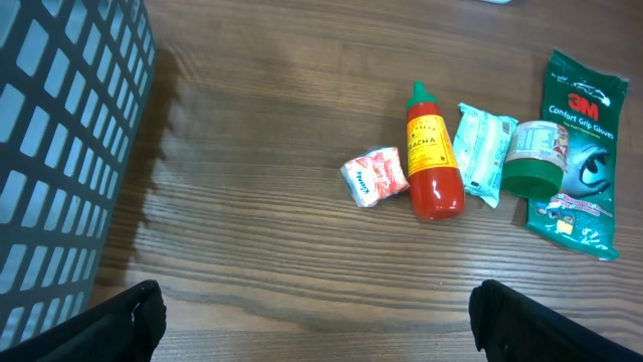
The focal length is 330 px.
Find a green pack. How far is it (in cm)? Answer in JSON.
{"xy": [570, 217], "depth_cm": 43.5}
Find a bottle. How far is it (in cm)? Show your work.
Position in the image: (434, 172)
Endpoints: (409, 153), (451, 147)
Span in the image = √((451 − 409)² + (153 − 147)²) = 42 px
Actual span ≈ 4.9 cm
Distance from the camera = focal length × actual span / span in the image = 330 × 4.9 / 42 = 38.5 cm
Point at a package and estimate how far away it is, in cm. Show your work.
Position in the image: (485, 130)
Endpoints: (469, 193), (488, 113)
Span in the image = √((488 − 469)² + (193 − 113)²) = 82 px
Actual span ≈ 11.2 cm
Distance from the camera = focal length × actual span / span in the image = 330 × 11.2 / 82 = 45.1 cm
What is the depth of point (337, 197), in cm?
39.7
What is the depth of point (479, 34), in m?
0.500
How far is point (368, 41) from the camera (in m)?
0.459
